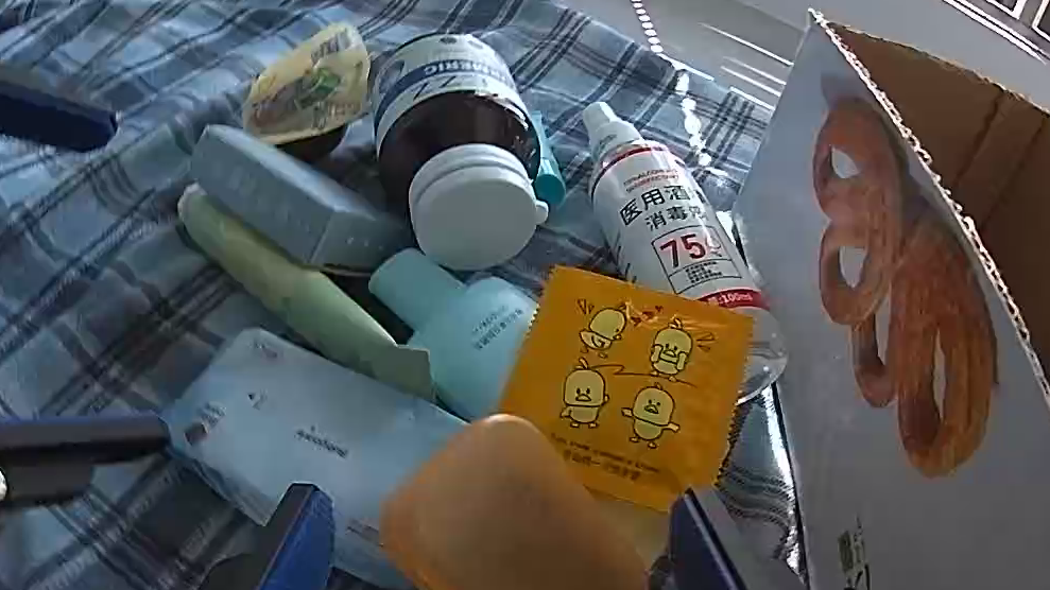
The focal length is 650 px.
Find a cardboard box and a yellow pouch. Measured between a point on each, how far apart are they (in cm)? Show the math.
Cardboard box: at (1026, 295), depth ≈ 21.1 cm
Yellow pouch: at (631, 377), depth ≈ 16.3 cm
Difference in the image plane ≈ 19.4 cm
Depth difference = 21.1 − 16.3 = 4.8 cm
Distance = √(difference in the image plane² + depth difference²) = √(19.4² + 4.8²) = 20.0 cm
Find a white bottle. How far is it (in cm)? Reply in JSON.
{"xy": [666, 238], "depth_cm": 19.3}
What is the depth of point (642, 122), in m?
0.30
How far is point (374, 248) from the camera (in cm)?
19.1
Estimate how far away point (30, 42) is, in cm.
26.8
